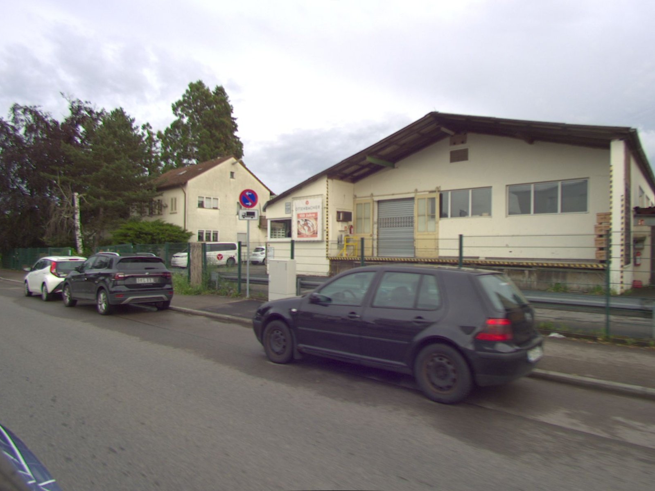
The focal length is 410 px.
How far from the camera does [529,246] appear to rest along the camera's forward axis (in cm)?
1589

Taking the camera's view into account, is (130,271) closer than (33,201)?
Yes

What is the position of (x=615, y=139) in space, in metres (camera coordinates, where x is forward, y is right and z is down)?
(12.33, 8.87, -3.17)

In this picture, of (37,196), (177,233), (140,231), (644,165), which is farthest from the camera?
(37,196)

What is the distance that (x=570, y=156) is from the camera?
15.0m

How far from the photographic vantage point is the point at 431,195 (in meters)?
18.7

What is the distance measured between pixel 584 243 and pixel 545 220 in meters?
1.56

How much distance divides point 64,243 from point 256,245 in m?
15.0

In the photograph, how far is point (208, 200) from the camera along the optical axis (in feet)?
115

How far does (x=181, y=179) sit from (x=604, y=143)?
31072 millimetres

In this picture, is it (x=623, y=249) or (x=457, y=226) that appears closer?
(x=623, y=249)

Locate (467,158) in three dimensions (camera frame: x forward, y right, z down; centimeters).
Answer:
(1756, 609, -367)

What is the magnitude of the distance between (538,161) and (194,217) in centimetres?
2646

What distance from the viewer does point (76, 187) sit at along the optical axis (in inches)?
1440

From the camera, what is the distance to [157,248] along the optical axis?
30.0m

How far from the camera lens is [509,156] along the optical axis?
54.0ft

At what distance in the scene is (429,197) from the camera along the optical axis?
1878cm

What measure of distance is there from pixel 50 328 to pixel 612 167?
56.7 ft

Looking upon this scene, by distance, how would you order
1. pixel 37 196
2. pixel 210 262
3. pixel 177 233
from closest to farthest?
pixel 210 262 → pixel 177 233 → pixel 37 196

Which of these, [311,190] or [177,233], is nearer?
[311,190]

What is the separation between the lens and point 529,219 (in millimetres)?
15893

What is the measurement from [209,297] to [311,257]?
8.22 m

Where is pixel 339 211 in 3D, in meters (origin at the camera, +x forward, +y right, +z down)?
(21.08, 0.65, -1.71)
